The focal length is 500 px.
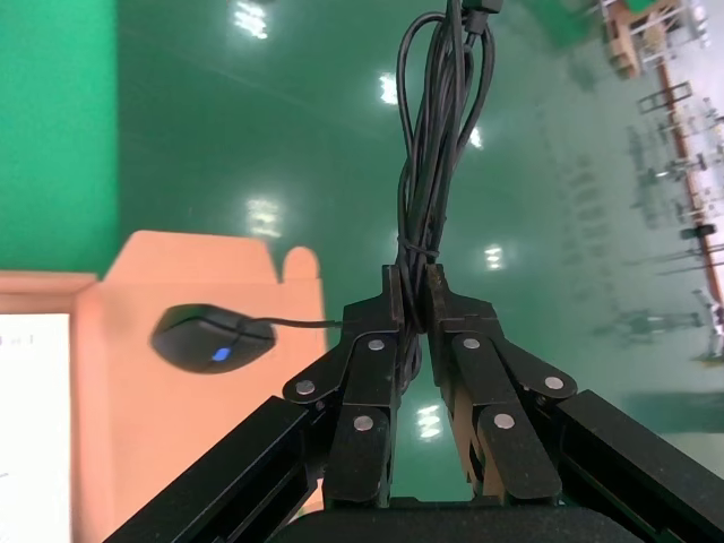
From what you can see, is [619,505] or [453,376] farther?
[453,376]

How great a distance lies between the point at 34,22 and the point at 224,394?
388mm

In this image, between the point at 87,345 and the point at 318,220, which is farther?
the point at 318,220

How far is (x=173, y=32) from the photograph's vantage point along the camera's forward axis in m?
0.571

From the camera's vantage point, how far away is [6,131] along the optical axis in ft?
1.429

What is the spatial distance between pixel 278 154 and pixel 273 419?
22.53 inches

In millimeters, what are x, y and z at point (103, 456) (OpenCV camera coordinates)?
(-203, 146, 393)

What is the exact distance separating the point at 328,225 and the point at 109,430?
0.363m

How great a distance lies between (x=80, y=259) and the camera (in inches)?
17.69

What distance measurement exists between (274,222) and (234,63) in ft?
0.681

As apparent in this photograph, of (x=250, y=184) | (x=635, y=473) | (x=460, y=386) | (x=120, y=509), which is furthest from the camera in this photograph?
(x=250, y=184)

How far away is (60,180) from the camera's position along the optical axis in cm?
45.7

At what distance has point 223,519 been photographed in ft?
0.254

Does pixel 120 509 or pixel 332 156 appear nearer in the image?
pixel 120 509

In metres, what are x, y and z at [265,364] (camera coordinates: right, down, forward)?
(-0.097, 0.094, 0.501)

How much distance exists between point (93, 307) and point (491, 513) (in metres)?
0.429

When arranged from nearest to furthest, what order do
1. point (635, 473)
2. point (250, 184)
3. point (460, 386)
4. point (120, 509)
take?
point (635, 473), point (460, 386), point (120, 509), point (250, 184)

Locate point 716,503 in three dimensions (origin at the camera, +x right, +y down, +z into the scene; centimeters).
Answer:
(5.1, 3.4, 6.8)

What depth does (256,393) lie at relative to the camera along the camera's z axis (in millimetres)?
486

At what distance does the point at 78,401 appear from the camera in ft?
1.356

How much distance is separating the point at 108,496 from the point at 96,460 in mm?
30

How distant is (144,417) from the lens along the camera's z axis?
1.349 ft

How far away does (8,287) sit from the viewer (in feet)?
1.268
